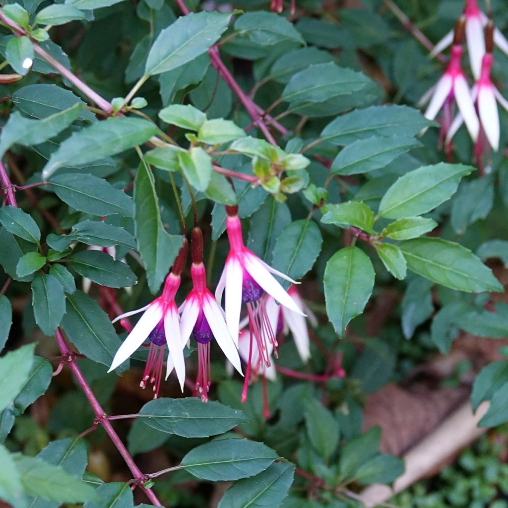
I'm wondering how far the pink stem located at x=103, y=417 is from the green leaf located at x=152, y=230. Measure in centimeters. 8.2 cm
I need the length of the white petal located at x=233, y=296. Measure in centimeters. 2.8 cm
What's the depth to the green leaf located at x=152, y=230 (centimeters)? 27.3 cm
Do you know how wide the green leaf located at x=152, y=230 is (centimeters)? 1.3 cm
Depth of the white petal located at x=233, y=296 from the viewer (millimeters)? 291 mm
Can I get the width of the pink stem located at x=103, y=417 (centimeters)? 0.4 cm
